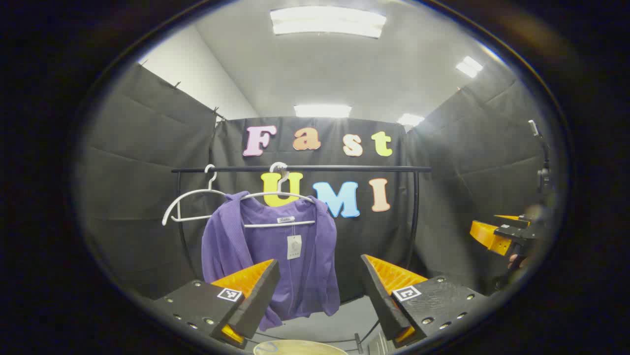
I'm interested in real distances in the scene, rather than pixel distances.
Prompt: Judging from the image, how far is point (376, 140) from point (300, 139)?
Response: Roughly 26.2 inches.

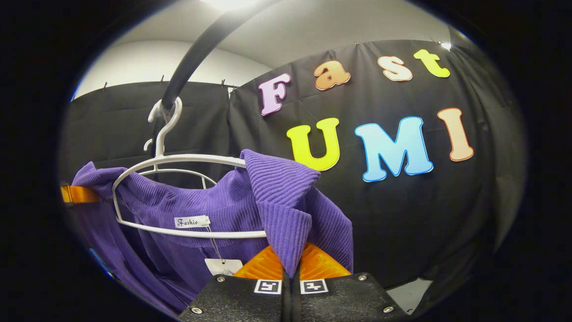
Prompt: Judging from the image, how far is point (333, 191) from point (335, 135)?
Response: Roughly 13.4 inches.

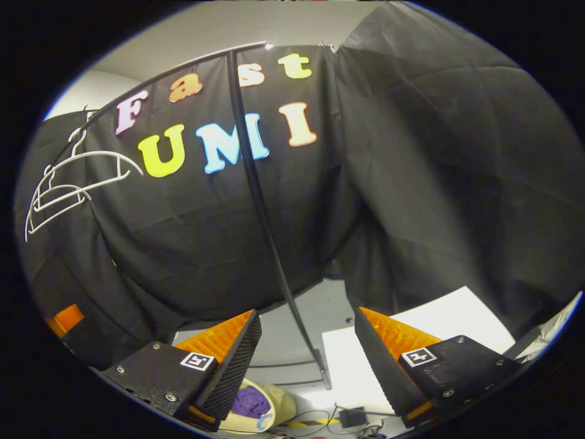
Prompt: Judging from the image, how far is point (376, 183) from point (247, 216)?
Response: Roughly 27.8 inches.

